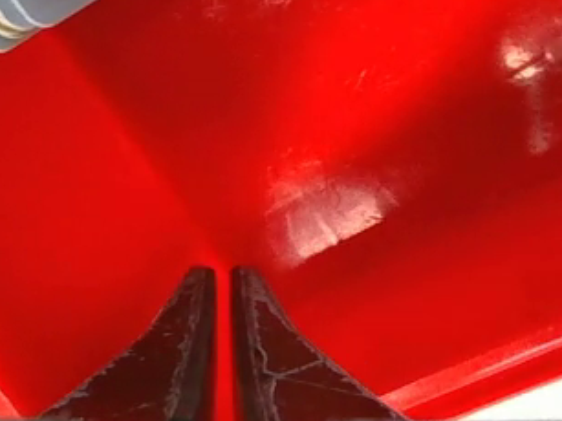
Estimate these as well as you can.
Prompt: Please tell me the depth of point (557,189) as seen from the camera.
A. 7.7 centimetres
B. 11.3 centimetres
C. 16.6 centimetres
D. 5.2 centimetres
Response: C

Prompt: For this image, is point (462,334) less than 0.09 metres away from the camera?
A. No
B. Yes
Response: A

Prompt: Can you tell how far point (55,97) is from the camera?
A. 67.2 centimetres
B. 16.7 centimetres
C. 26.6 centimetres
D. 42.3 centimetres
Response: B

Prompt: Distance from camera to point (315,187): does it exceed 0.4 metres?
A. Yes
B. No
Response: B

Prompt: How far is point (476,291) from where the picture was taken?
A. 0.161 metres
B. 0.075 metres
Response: A

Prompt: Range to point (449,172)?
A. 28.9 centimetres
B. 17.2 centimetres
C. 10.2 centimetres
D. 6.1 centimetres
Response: B

